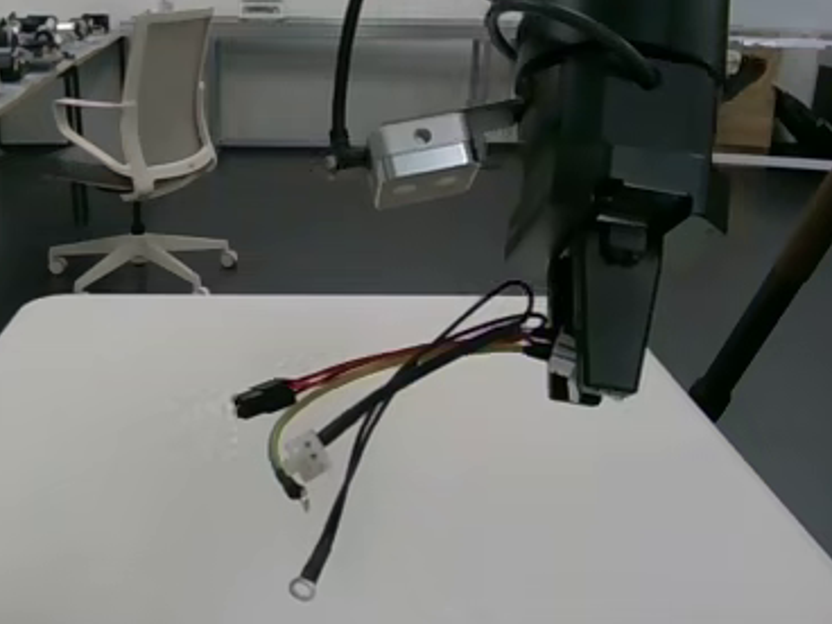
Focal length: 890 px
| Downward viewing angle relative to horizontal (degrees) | 22 degrees |
